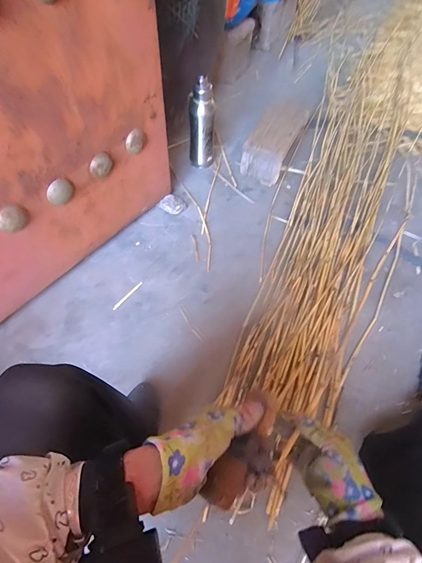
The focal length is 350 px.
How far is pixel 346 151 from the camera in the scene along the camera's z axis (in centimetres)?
124.5

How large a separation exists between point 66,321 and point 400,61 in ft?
6.008

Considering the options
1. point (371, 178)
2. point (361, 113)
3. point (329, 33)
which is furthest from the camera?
point (329, 33)

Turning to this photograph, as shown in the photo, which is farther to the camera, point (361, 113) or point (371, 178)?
point (361, 113)

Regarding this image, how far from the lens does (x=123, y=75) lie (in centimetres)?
72.6

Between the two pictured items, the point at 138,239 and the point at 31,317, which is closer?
the point at 31,317

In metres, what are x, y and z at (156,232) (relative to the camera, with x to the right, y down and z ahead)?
(-0.170, -0.153, 1.070)

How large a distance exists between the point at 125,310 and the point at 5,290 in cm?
28.1

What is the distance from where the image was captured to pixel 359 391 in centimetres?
82.2

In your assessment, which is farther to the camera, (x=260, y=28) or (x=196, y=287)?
(x=260, y=28)

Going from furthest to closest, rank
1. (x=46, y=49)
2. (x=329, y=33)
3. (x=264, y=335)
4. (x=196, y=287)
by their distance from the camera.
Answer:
(x=329, y=33) > (x=196, y=287) > (x=264, y=335) > (x=46, y=49)

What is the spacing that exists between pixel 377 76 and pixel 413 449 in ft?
5.108

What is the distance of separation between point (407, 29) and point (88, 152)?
6.307ft

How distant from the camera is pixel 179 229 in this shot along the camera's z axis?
1.076m

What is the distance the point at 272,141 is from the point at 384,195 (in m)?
0.413

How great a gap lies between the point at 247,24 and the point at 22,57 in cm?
117.7

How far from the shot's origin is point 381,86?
148.6cm

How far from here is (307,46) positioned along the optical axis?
168.8cm

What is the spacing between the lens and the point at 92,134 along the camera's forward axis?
75.3 cm

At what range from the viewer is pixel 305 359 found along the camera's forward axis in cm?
82.9

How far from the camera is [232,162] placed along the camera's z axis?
1.245m

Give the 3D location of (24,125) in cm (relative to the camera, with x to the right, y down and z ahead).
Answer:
(-34.2, -28.5, 63.2)

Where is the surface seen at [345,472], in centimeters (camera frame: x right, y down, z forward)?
(14.7, 20.9, 37.7)
